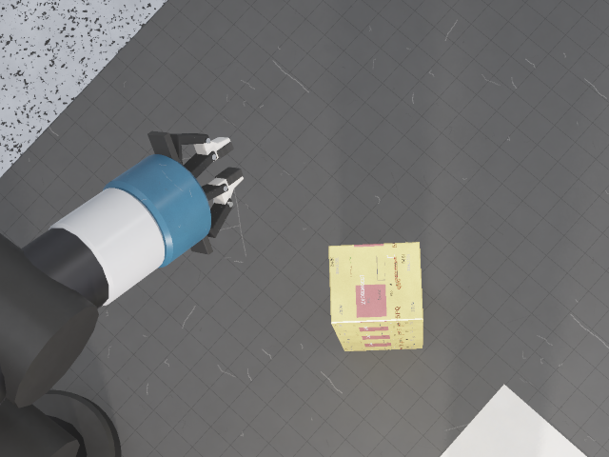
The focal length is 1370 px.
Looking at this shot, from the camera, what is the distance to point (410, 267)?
3.487 feet

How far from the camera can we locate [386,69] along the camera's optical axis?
4.278 feet

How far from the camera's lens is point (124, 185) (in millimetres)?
1049

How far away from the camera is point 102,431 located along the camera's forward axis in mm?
1222

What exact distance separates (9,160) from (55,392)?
877 mm

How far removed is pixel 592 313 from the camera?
124.2 cm

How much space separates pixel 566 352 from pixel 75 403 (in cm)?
44.5

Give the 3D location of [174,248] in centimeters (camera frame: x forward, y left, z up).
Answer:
(105.5, 10.0, -1.6)

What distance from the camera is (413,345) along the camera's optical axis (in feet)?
4.003

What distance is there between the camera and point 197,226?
1066mm

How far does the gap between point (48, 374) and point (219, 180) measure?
0.753 ft

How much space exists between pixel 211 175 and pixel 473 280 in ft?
0.871

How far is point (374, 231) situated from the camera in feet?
4.179

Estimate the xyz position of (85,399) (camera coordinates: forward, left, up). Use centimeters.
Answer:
(123.4, 19.8, -15.4)

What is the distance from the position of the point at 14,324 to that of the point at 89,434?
30.0 centimetres

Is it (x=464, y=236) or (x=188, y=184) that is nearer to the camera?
(x=188, y=184)

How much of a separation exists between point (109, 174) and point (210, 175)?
98mm

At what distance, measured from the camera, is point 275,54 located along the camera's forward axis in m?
1.316

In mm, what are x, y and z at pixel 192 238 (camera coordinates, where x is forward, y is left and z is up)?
(1070, 88, -8)
